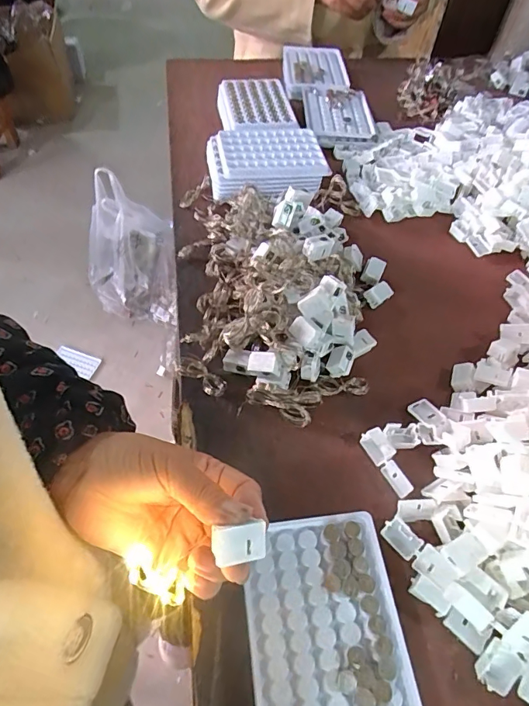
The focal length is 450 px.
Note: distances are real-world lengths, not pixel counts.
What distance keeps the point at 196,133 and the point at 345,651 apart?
24.79 inches

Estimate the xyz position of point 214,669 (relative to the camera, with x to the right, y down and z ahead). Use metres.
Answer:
(-0.031, 0.194, 0.276)

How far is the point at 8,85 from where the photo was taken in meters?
1.546

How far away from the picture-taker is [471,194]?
0.547 m

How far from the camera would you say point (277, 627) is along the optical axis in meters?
0.281

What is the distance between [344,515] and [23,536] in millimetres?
202

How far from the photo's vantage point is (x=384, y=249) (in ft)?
1.673

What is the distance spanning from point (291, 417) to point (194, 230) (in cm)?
24.8

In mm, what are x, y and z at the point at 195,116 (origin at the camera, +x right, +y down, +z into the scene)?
(-102, -348, 662)

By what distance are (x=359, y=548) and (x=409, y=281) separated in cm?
29.9

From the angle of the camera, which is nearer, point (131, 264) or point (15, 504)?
point (15, 504)

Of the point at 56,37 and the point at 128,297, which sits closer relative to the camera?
the point at 128,297

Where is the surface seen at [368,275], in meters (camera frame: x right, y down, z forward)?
(0.109, -0.082, 0.470)

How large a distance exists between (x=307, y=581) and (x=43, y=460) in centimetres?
18.4

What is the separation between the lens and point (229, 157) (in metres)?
0.532

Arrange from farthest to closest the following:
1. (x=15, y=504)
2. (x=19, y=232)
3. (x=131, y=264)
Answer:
(x=19, y=232) > (x=131, y=264) > (x=15, y=504)

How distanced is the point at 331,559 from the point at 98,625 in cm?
15.2

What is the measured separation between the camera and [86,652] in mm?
260

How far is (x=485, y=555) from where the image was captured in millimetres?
294

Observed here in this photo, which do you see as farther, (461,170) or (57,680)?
(461,170)

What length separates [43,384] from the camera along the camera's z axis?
292mm

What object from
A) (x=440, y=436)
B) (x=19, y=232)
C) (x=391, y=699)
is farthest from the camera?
(x=19, y=232)

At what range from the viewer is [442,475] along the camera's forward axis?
1.129 feet
